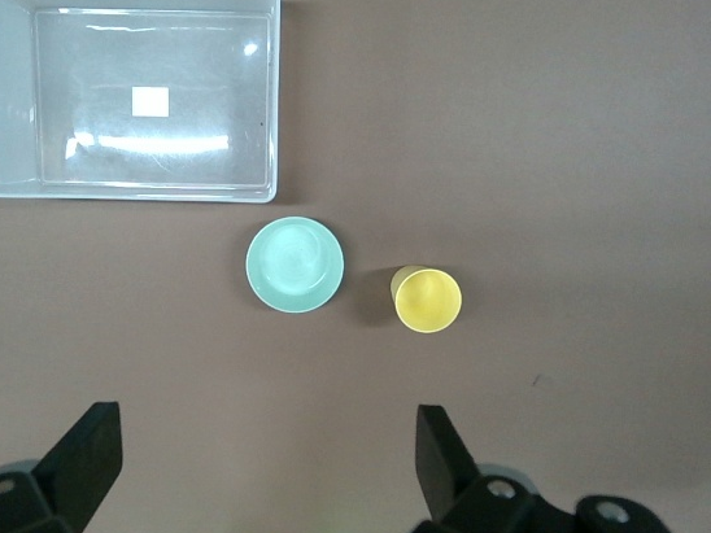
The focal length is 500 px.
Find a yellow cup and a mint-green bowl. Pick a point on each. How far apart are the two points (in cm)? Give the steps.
Yellow cup: pixel (427, 295), depth: about 62.6 cm
Mint-green bowl: pixel (293, 256), depth: about 65.9 cm
Difference across the image: about 17.3 cm
Depth difference = 65.9 - 62.6 = 3.3 cm
Straight-line distance = sqrt(difference across the image^2 + depth difference^2) = sqrt(17.3^2 + 3.3^2) = 17.6 cm
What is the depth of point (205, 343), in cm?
67.4
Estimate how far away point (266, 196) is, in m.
0.58
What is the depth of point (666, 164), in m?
0.65
